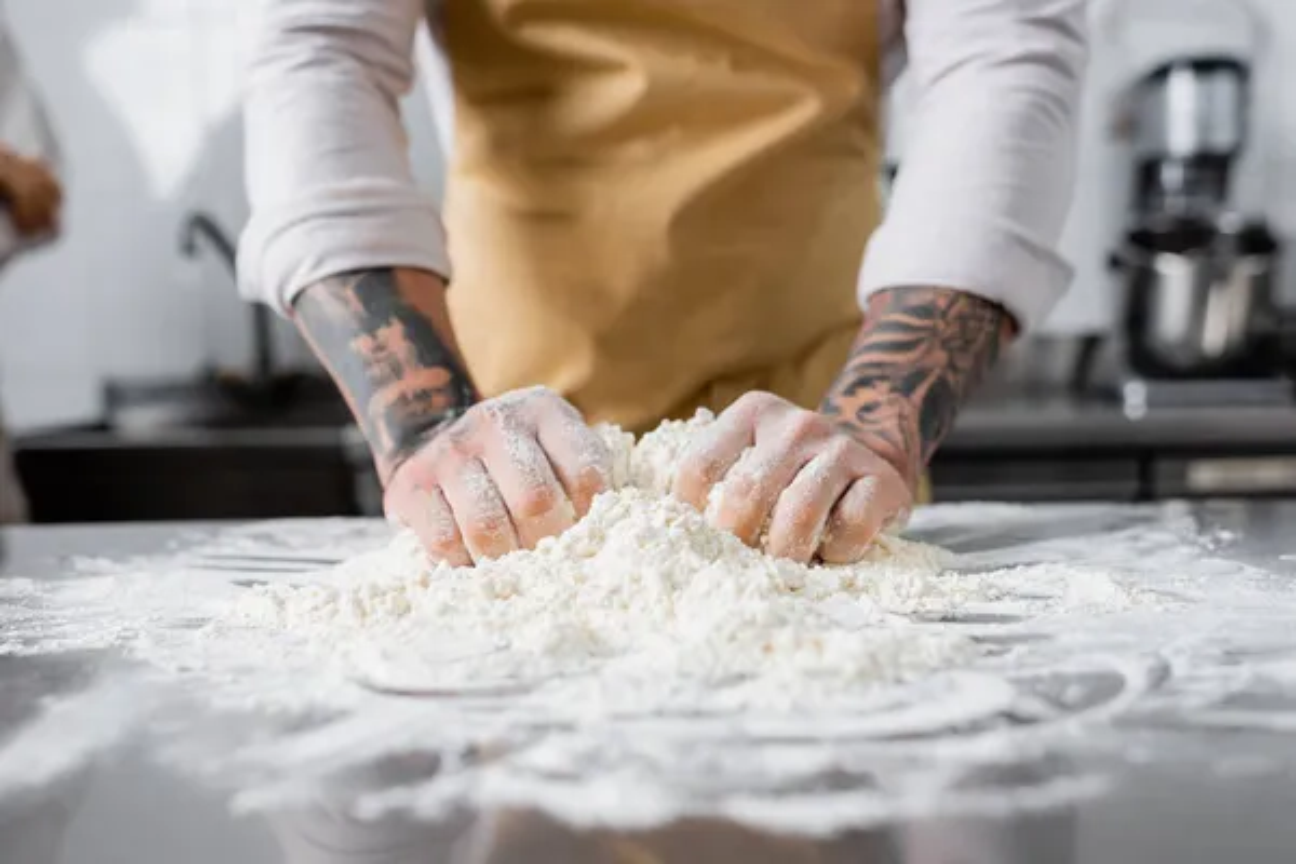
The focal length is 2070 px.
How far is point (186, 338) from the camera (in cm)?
278.8
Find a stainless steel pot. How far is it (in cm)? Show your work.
Location: (1202, 299)
Opposite edges: (1148, 225), (1256, 374)
Size in pixels = √((1256 - 1148)² + (374 - 225)²) = 184 px
Actual size ≈ 21.2 cm
Distance = focal length × actual size / size in pixels = 2070 × 21.2 / 184 = 238.5 cm
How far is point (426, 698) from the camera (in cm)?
93.6
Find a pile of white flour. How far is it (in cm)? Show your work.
Location: (627, 603)
Opposite edges: (238, 610), (970, 584)
Size in pixels = √((970 - 238)² + (610 - 584)²) = 732 px
Actual size ≈ 36.5 cm
Distance = focal length × actual size / size in pixels = 2070 × 36.5 / 732 = 103.2 cm
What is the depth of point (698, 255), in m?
1.44
